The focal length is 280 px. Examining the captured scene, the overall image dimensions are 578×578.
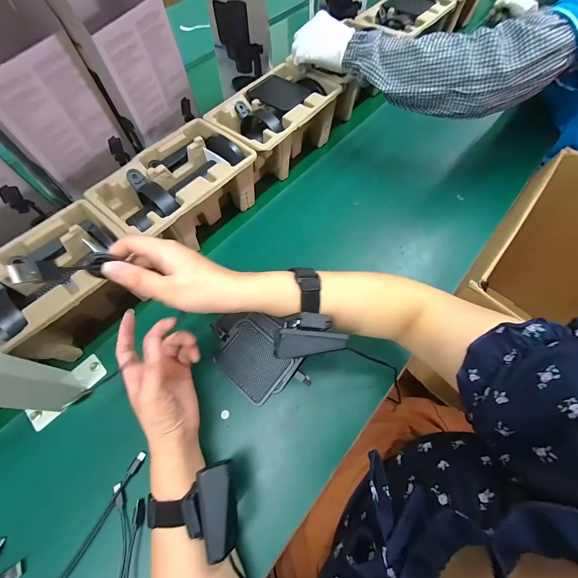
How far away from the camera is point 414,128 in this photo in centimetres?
60.3

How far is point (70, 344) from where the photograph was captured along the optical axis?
15.21 inches

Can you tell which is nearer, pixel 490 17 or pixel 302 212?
pixel 302 212

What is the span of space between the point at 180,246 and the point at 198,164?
0.916 feet

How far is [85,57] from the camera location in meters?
0.403

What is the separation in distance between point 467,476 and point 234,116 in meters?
0.583

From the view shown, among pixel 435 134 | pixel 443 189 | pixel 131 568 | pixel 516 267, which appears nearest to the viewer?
pixel 131 568

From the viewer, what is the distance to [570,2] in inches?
14.39

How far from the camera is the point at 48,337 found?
34.8 cm

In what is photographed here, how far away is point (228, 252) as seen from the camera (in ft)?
1.456

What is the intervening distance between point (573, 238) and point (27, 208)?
108.9 cm

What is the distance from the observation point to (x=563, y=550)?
13.3 cm

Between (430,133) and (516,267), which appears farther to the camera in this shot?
(516,267)

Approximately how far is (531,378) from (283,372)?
0.255 m

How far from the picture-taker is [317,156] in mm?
586

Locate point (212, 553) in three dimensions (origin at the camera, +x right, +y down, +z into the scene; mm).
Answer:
(-64, 224, 234)

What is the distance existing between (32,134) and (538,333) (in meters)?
0.612

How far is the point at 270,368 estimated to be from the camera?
1.220 feet

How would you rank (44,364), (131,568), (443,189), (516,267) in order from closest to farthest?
1. (131,568)
2. (44,364)
3. (443,189)
4. (516,267)

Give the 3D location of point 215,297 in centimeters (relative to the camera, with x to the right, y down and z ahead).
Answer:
(-6.6, 0.8, 25.0)

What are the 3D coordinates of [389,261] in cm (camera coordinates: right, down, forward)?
(16.8, -4.5, 46.4)

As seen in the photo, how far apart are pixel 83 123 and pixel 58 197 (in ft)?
0.552

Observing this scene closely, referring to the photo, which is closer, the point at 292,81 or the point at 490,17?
the point at 292,81
